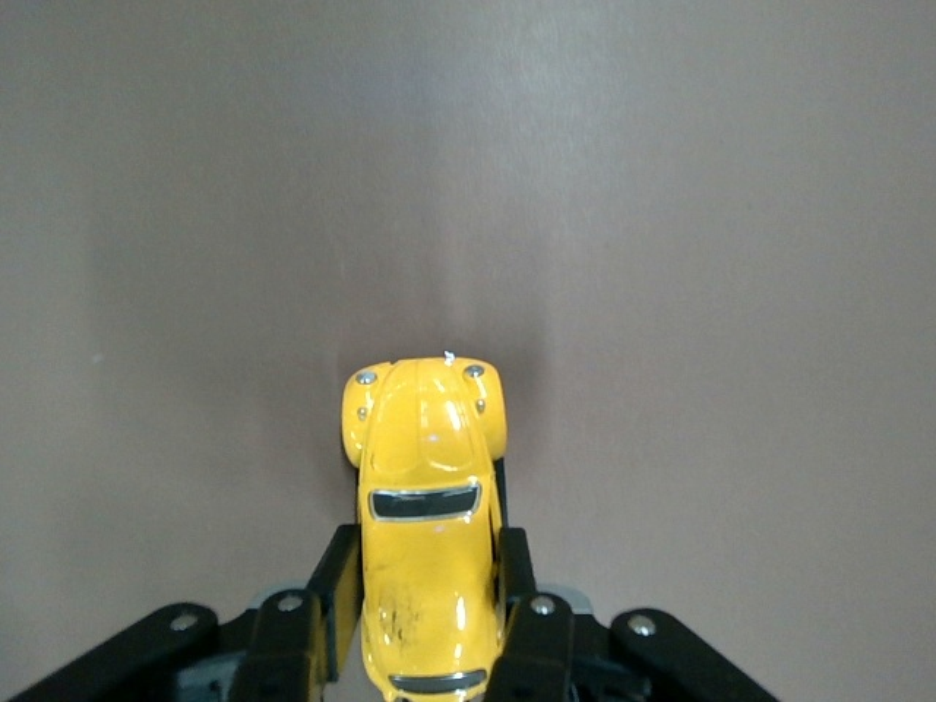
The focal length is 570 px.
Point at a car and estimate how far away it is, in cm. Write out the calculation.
Position in the image: (424, 420)
Edge pixels: (361, 527), (500, 527)
Size in the image = 500 - 361 = 139 px
Actual size ~ 3.6 cm
Depth = focal length * actual size / size in the image = 570 * 3.6 / 139 = 14.8 cm
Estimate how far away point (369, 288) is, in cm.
17.8
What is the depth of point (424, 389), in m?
0.149
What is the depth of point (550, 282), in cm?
18.1
